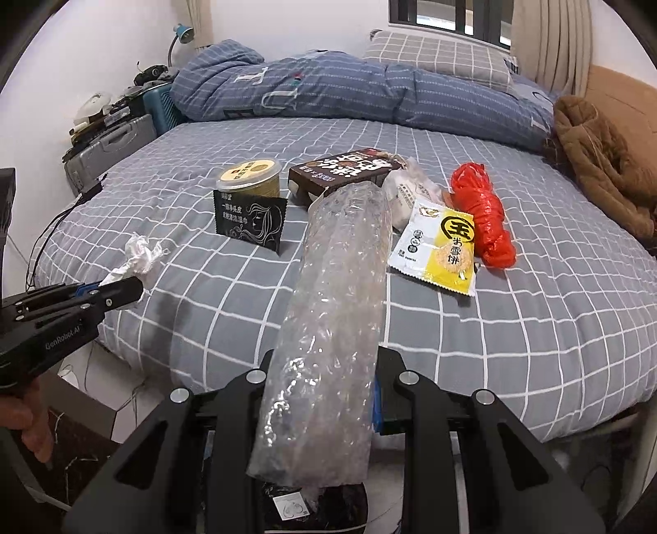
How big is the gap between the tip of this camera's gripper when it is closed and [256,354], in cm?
9.0

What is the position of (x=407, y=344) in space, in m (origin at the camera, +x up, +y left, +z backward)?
(-0.060, -0.057, -0.188)

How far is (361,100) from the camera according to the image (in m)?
0.69

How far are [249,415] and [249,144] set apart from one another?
656mm

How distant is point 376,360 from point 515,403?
175mm

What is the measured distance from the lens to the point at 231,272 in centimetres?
24.3

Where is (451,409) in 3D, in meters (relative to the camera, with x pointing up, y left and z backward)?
(-0.045, -0.037, -0.065)

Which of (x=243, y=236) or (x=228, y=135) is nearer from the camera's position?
(x=243, y=236)

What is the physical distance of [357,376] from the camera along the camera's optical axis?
78mm

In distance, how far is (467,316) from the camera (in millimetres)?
206

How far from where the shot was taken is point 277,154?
49.6cm

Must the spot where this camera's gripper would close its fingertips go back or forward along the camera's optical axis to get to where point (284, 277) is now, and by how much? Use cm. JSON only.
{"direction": "forward", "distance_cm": 10.4}

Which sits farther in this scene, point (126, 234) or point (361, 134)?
point (361, 134)

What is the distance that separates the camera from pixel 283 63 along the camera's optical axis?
698 mm

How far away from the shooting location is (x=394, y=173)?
301 mm

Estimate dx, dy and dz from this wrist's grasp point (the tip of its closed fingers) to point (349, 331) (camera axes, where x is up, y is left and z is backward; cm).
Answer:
(1.4, -0.4, 4.2)

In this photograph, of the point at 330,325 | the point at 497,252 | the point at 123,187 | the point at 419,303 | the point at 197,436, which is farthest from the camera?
the point at 123,187

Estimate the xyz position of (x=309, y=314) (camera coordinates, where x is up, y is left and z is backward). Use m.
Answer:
(-0.017, 0.009, -0.091)

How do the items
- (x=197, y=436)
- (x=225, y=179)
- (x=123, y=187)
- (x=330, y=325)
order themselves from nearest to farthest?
(x=197, y=436)
(x=330, y=325)
(x=225, y=179)
(x=123, y=187)

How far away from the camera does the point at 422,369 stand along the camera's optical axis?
6.91 inches

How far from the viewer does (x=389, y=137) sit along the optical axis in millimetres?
627

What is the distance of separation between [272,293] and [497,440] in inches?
7.89

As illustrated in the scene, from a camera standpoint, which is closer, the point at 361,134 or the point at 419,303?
the point at 419,303

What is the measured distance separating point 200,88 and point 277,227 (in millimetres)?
1044

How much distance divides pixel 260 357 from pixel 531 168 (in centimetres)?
83.6

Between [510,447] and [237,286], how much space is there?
23.4 centimetres

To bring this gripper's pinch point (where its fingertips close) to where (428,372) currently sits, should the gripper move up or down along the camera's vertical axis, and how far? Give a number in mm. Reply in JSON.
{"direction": "down", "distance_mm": 44}
